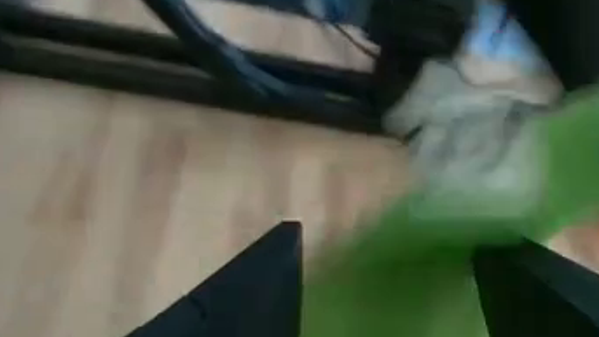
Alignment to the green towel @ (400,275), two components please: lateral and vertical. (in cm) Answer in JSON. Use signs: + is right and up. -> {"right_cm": -0.1, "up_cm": -0.5}
